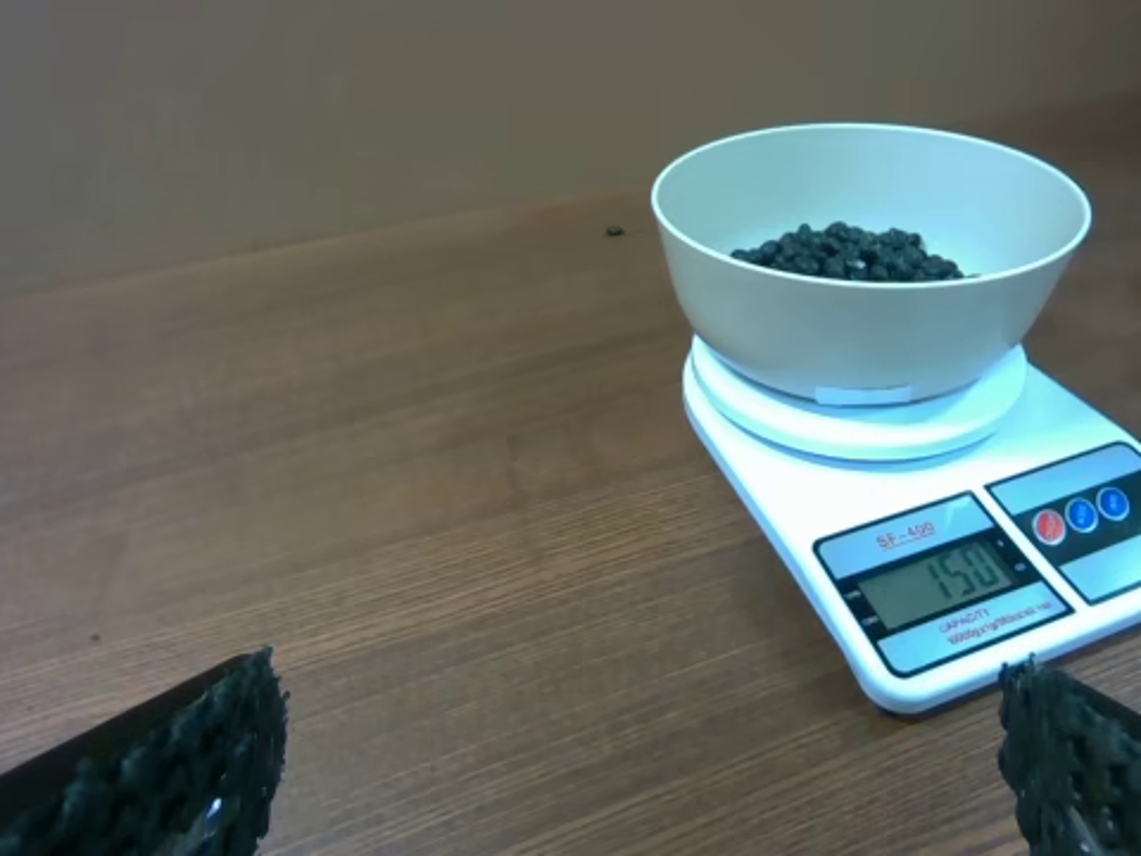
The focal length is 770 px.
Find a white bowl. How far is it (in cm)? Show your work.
Position in the image: (845, 343)
Edge pixels: (669, 263), (1066, 263)
Size in pixels = 1066 − 669 = 397 px
Actual size ≈ 13.7 cm
Depth = focal length × actual size ÷ size in pixels = 770 × 13.7 ÷ 397 = 26.6 cm
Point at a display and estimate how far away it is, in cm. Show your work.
Position in the image: (952, 578)
Edge pixels: (925, 554), (945, 610)
Size in pixels = √((945 − 925)² + (610 − 554)²) = 59 px
Actual size ≈ 2.0 cm
Depth = focal length × actual size ÷ size in pixels = 770 × 2.0 ÷ 59 = 26.1 cm
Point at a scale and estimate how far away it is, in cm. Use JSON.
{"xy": [987, 533], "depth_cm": 27.0}
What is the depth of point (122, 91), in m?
0.466
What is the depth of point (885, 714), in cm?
24.1
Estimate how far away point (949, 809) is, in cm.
21.7
